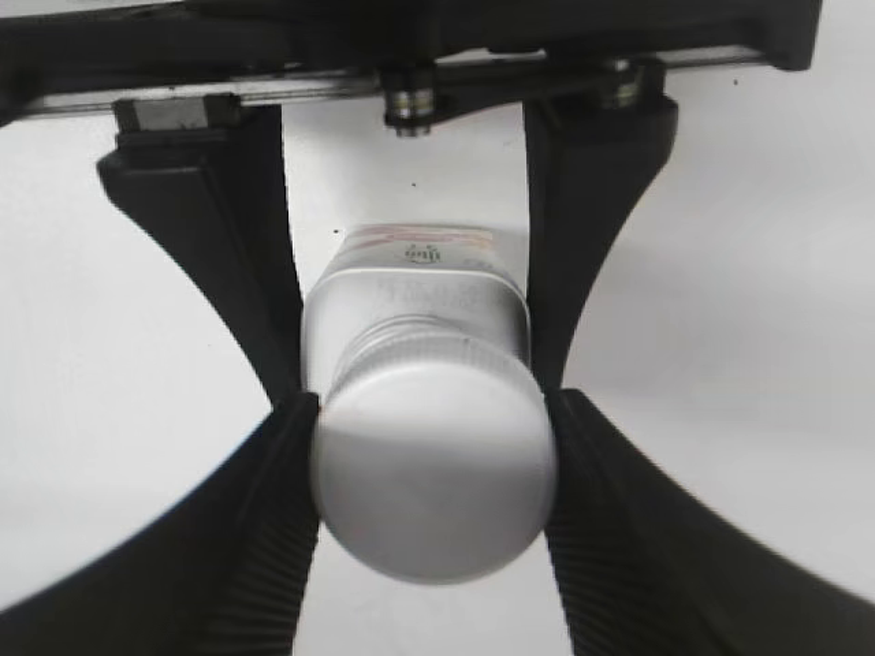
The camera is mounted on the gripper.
What's the grasp width for the cap at [431, 463]? Roughly is fine.
approx. 4 centimeters
If I'm looking through this camera, how far away is the bottle at [410, 287]? Roughly is fine.
approx. 16 centimeters
The cap at [431, 463] and the bottle at [410, 287]: distance? Roughly is fine.
approx. 7 centimeters
